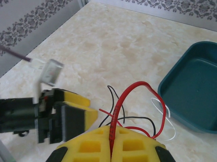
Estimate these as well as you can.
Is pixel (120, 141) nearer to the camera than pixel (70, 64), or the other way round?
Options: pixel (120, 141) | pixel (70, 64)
pixel (120, 141)
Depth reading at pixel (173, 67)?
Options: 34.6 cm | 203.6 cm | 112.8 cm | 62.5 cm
34.6 cm
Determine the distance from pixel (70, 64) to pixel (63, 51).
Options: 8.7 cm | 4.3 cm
8.7 cm
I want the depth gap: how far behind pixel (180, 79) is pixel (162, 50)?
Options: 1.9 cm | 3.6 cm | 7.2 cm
7.2 cm
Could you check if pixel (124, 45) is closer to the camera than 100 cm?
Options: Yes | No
Yes
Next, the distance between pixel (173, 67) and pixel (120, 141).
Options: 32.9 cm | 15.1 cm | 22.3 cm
32.9 cm
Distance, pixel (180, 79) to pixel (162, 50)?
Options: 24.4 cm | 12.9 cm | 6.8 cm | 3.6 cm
12.9 cm
